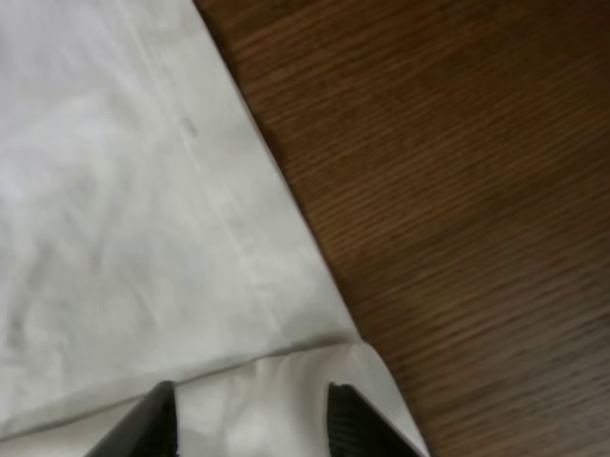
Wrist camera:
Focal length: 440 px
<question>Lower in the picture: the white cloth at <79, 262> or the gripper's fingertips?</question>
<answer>In the picture, the gripper's fingertips appear lower than the white cloth at <79, 262>.</answer>
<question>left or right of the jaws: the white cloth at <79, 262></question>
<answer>Hmm, left.</answer>
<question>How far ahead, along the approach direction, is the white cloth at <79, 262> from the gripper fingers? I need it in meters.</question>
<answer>About 0.069 meters along the axis.</answer>
